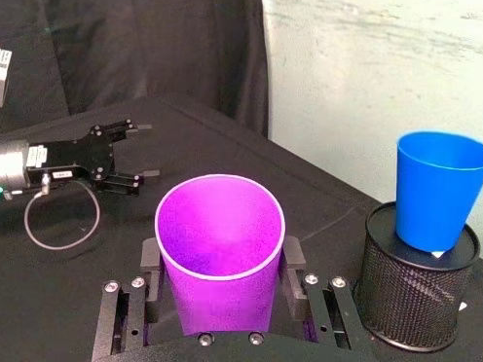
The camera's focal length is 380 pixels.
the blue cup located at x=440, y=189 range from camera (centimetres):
26.9
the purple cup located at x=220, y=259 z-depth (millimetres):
181
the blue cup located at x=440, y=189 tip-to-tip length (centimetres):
9.6
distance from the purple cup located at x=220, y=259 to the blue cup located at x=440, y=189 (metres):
0.185
